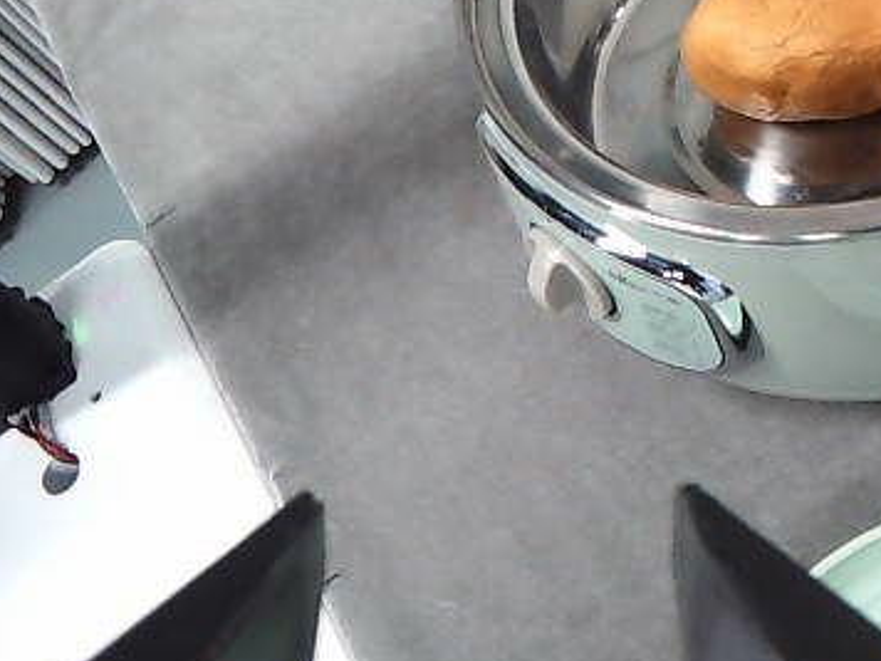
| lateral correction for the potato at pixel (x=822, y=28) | right |
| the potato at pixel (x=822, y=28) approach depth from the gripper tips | 10.4 inches |
